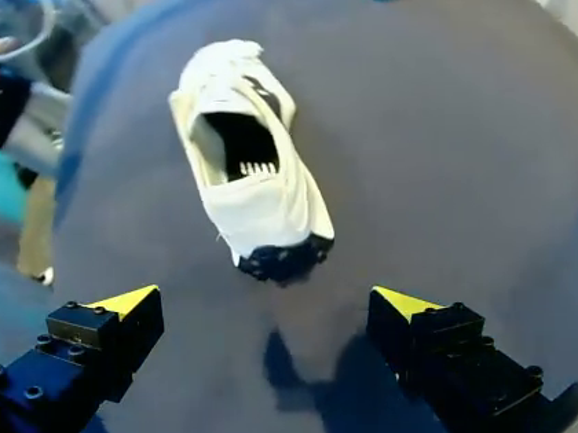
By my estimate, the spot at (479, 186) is 9 inches from the camera.
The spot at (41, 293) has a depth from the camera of 21 inches.
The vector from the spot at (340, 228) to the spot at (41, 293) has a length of 30 inches.
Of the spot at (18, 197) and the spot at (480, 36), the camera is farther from the spot at (18, 197).
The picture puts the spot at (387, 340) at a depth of 4 inches.
